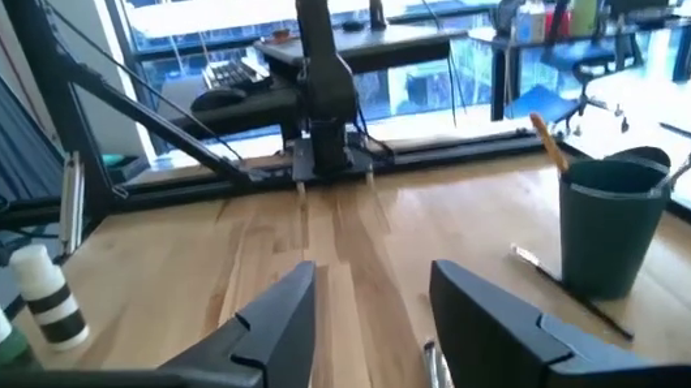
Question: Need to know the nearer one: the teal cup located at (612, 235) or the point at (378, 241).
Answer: The teal cup located at (612, 235).

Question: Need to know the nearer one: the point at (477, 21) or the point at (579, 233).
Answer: The point at (579, 233).

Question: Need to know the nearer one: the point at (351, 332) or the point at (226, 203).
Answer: The point at (351, 332).

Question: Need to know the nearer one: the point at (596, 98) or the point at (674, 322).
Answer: The point at (674, 322).

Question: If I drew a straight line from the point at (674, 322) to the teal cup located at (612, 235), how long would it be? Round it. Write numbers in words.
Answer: Three inches.

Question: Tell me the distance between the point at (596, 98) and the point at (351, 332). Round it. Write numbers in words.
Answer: One hundred forty-seven inches.

